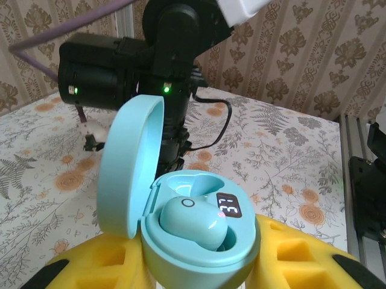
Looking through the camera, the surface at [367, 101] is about 61.7 centimeters away.
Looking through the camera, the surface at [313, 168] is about 46.7 centimeters away.
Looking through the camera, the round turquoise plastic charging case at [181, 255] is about 6.1 centimeters away.
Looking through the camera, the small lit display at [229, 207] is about 8.6 centimeters away.
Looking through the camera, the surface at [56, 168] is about 40.6 centimeters away.
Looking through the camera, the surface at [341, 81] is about 61.8 centimeters away.
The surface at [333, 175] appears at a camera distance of 45.6 centimeters.
